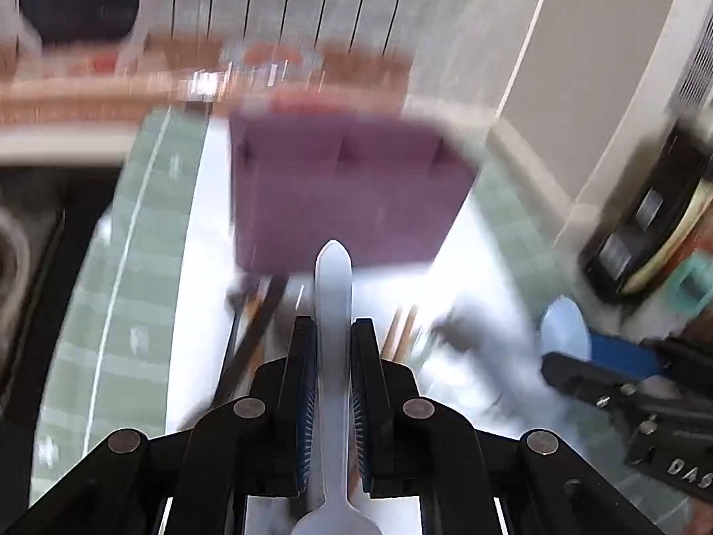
- Do you know how wide the pink utensil box is? I need it in inches.
= 4.7
- How far does the camera sit from the pink utensil box? I need it in inches.
= 11.1
